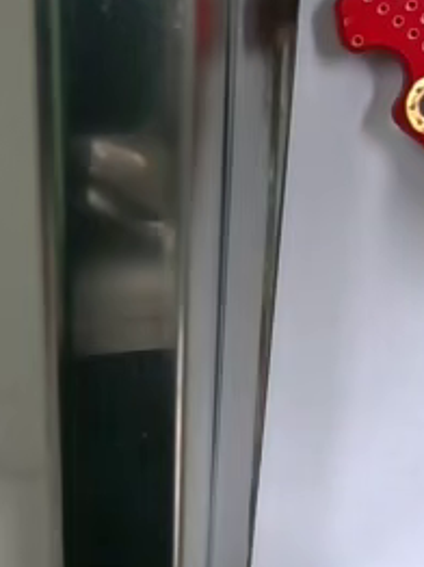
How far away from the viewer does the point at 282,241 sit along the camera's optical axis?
10.4 centimetres

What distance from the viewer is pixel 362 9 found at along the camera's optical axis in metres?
0.090

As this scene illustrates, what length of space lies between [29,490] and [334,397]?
42mm

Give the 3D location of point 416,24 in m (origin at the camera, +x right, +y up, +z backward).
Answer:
(0.021, 0.027, -0.090)

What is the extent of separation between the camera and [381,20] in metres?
0.090

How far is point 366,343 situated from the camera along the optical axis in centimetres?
11.1

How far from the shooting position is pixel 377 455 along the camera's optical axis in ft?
0.386

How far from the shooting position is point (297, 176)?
0.101 meters

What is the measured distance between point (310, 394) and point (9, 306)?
0.132 feet

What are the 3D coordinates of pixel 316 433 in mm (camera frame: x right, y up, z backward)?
(14, -20, -115)

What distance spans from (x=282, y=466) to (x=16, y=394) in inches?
1.44

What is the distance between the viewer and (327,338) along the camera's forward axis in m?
0.110

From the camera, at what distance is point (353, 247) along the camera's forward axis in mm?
106

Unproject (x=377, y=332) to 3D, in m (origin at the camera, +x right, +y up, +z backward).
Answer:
(0.021, -0.006, -0.110)

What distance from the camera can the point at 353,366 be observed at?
11.2 centimetres
